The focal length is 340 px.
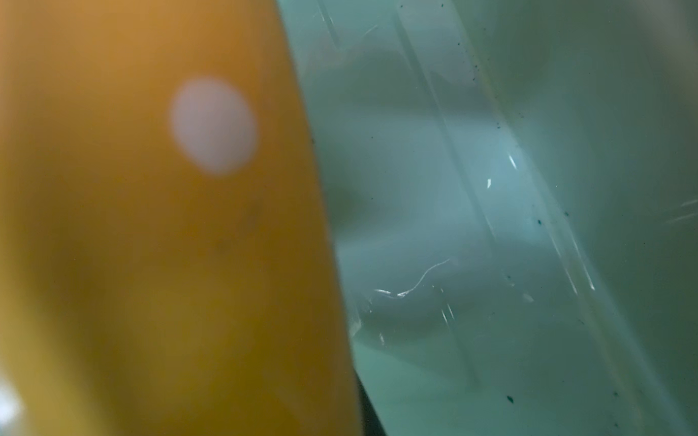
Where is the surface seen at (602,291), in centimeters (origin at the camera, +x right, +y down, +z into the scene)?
(10.5, 2.8, 16.4)

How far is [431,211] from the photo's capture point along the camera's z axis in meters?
0.184

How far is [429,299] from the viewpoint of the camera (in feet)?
0.635

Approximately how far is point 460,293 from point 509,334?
2.7cm

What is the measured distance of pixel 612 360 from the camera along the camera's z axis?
168mm

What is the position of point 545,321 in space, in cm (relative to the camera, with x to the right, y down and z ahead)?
(8.8, 4.3, 17.5)

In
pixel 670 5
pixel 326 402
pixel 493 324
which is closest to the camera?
pixel 326 402

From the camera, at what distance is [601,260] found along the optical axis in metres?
0.162

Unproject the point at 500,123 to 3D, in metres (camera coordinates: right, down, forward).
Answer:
(0.067, -0.041, 0.164)

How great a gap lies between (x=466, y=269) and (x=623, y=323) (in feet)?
0.200

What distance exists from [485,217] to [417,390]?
0.326 feet

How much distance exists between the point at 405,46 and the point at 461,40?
0.025m

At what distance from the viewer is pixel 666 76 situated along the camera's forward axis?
137 mm

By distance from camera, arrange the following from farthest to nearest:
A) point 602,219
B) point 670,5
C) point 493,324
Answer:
1. point 493,324
2. point 602,219
3. point 670,5

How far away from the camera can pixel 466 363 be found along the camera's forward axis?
0.633 feet

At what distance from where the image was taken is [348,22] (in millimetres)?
178

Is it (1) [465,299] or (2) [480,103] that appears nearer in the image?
(2) [480,103]

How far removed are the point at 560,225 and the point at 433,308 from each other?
0.069 meters

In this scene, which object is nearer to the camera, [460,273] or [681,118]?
[681,118]

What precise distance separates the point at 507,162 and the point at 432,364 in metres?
0.107

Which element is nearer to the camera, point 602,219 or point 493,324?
point 602,219

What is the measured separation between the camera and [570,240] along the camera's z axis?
0.541ft

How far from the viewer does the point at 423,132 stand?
0.579 feet
